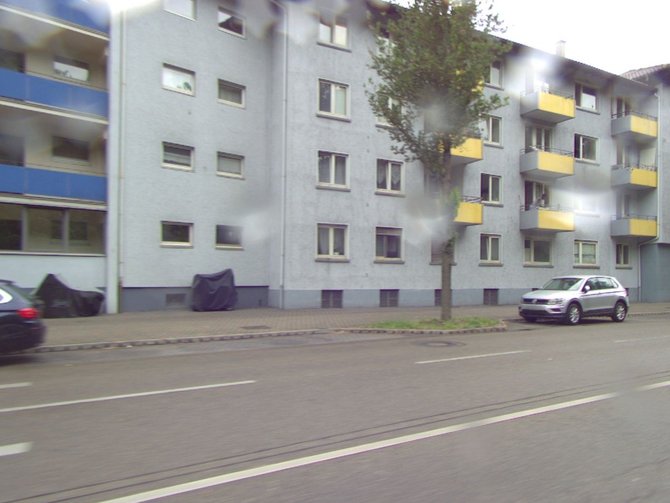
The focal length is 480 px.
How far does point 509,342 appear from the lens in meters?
9.99

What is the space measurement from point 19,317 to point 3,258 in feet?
23.6

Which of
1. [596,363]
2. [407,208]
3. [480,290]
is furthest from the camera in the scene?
[480,290]

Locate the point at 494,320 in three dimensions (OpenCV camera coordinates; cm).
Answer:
(477, 199, 1399)

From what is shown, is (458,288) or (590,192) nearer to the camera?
(458,288)

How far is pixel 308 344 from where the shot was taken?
10.0 m

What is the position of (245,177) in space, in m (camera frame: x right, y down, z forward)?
(-3.49, -2.76, 18.65)

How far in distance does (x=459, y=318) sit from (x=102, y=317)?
33.7 feet

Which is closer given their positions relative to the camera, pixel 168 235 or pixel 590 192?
pixel 168 235

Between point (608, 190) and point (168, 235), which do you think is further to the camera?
point (608, 190)

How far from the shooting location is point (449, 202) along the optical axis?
1400cm

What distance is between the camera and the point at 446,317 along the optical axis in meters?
13.8

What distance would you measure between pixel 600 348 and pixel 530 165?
15.0 metres

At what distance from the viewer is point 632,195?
1079 inches

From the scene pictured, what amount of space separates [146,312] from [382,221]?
382 inches

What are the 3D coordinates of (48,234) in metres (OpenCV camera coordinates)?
(-9.41, -0.51, 15.88)

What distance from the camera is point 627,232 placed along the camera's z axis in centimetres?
2702

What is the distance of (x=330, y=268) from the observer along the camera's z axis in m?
18.7

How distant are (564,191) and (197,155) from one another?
18556 mm

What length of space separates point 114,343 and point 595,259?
2453 centimetres

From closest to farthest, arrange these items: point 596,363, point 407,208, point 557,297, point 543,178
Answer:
1. point 596,363
2. point 557,297
3. point 407,208
4. point 543,178

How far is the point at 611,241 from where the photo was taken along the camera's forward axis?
86.6 feet

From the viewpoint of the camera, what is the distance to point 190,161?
684 inches
